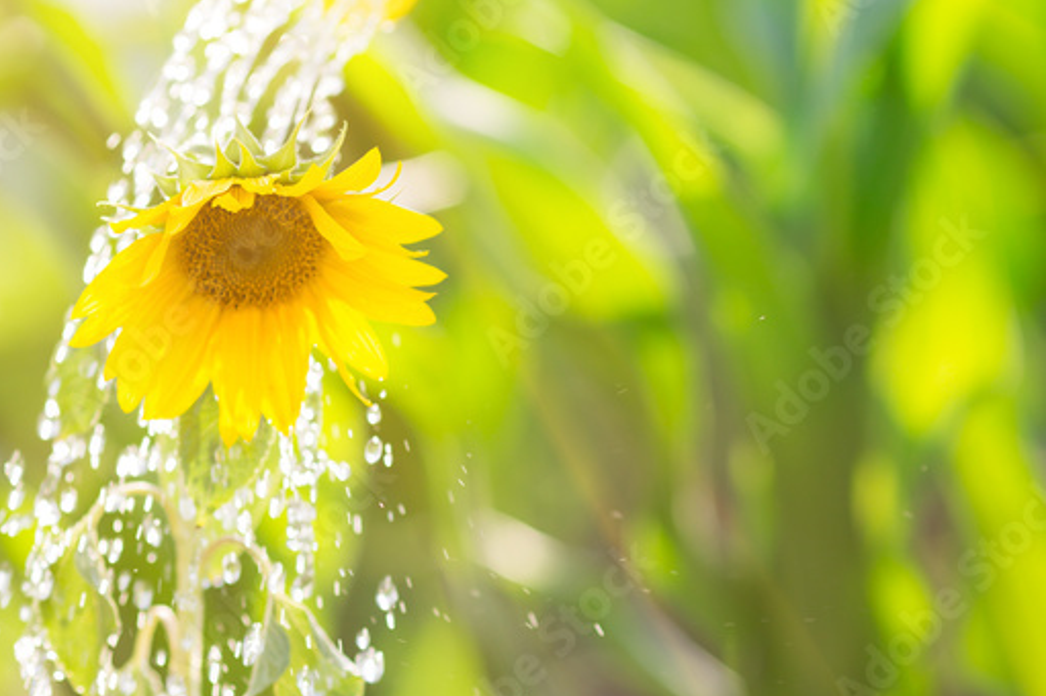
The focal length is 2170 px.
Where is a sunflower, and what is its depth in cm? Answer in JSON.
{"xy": [254, 287], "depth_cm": 57.1}
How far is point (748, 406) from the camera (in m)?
0.89
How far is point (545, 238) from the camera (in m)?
0.95
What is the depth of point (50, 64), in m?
0.93
